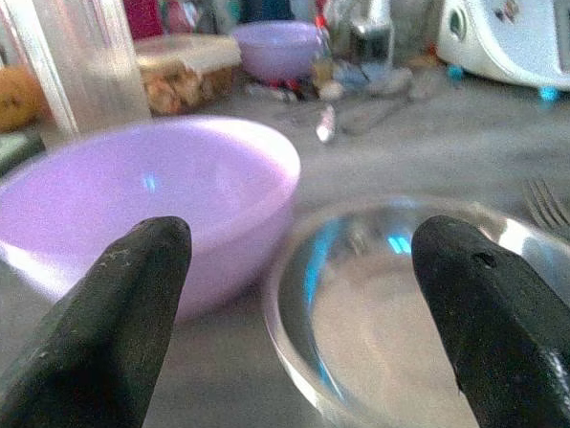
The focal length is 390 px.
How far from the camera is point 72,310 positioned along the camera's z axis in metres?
0.06

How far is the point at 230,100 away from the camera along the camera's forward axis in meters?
0.46

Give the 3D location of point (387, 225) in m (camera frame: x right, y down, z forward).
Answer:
(0.053, 0.006, 0.203)

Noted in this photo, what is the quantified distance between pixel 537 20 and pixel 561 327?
488mm

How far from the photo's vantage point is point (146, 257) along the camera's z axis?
75 mm

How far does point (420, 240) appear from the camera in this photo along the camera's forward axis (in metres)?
0.10

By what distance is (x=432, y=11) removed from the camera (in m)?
0.61

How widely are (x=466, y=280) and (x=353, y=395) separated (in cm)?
8.1

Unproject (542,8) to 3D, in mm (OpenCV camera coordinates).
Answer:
(278, -222, 427)

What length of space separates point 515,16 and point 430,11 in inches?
8.40

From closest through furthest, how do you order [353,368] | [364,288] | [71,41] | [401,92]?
[353,368] < [364,288] < [71,41] < [401,92]

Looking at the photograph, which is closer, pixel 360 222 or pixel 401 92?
pixel 360 222

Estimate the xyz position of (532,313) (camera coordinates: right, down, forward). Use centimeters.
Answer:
(3.9, 1.6, 6.3)

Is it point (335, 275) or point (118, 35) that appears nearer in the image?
point (335, 275)

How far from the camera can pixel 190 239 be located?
105 mm

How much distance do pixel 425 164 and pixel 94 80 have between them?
288 mm

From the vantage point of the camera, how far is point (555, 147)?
12.77 inches

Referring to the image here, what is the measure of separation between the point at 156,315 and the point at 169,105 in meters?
0.41

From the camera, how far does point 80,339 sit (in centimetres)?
5.7

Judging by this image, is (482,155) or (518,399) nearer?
(518,399)

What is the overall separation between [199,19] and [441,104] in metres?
0.40

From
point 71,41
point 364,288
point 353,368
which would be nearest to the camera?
point 353,368

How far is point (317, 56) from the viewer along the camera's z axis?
19.61 inches
